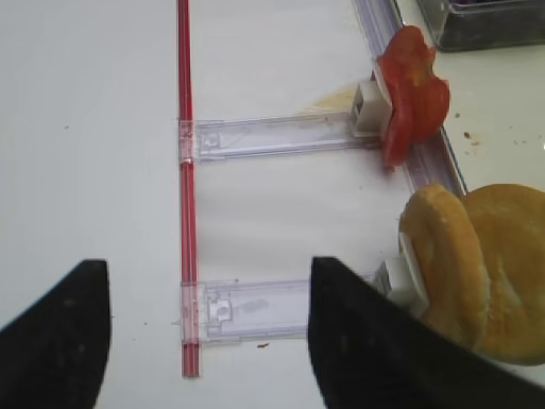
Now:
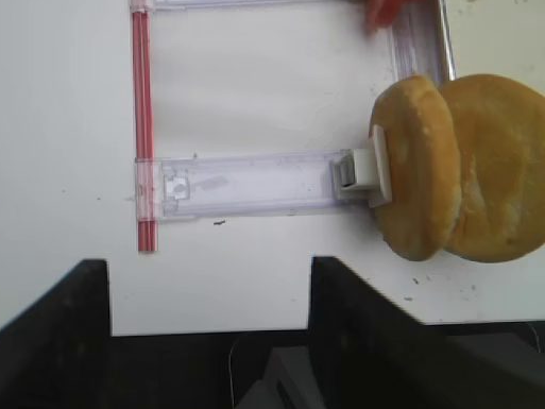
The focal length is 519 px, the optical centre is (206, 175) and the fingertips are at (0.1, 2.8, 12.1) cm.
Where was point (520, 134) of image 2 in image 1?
[534, 227]
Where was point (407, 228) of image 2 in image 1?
[447, 322]
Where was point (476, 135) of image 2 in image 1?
[496, 236]
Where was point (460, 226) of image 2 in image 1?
[501, 326]
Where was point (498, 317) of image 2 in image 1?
out of view
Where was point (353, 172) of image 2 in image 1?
[387, 280]
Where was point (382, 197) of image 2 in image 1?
[420, 300]
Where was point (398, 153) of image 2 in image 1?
[426, 254]
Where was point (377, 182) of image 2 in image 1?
[412, 285]
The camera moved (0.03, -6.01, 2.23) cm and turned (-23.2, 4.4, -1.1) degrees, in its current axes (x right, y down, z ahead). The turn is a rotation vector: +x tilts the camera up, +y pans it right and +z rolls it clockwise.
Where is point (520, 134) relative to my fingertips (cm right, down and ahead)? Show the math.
In image 1: (534, 227)
Lens distortion: small
Corrected for the turn = (534, 227) rotated by (23.2, -4.4, 1.1) degrees = (493, 20)
Parallax in y = 20 - 134 = -114 px
Pixels from centre = 20 - 175 = -155 px
Depth = (focal length * move down - pixels from centre * move ahead) / parallax = (519 * (-6.01) - (-155) * 2.23) / (-114) = (-3119.19 - (-345.65)) / (-114) = -2773.54 / (-114) = 24.3 cm
Right of the camera ~ 14.5 cm
Down from the camera ~ -1.9 cm
Offset = (right, down, depth) - fingertips = (14.5, -1.9, 24.3) - (0.1, 2.8, 12.1) = (14.4, -4.7, 12.2) cm
Is that point where the fingertips would close? no
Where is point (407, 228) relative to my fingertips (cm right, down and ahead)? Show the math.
In image 1: (447, 322)
Lens distortion: small
Corrected for the turn = (447, 322) rotated by (23.2, -4.4, 1.1) degrees = (393, 110)
Parallax in y = 110 - 228 = -118 px
Pixels from centre = 110 - 175 = -65 px
Depth = (focal length * move down - pixels from centre * move ahead) / parallax = (519 * (-6.01) - (-65) * 2.23) / (-118) = (-3119.19 - (-144.95)) / (-118) = -2974.24 / (-118) = 25.2 cm
Right of the camera = (x - centre x) * depth / focal length = (407 - 206) * 25.2 / 519 = 9.8 cm
Down from the camera = (y - centre y) * depth / focal length = (228 - 175) * 25.2 / 519 = 2.6 cm
Offset = (right, down, depth) - fingertips = (9.8, 2.6, 25.2) - (0.1, 2.8, 12.1) = (9.7, -0.2, 13.1) cm
Is that point where the fingertips would close? no
